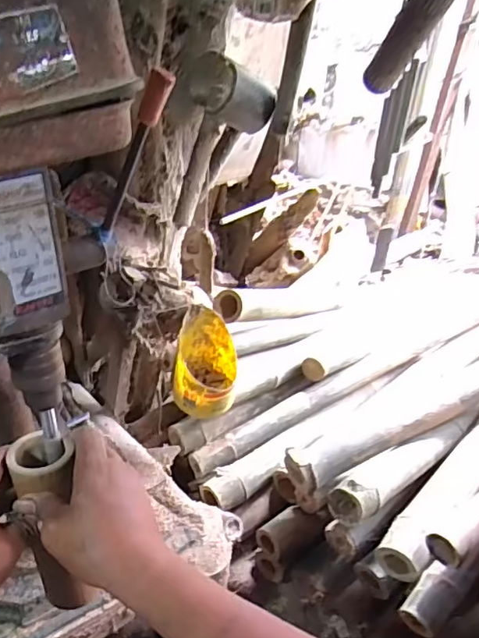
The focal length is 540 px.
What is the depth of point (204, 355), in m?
0.755
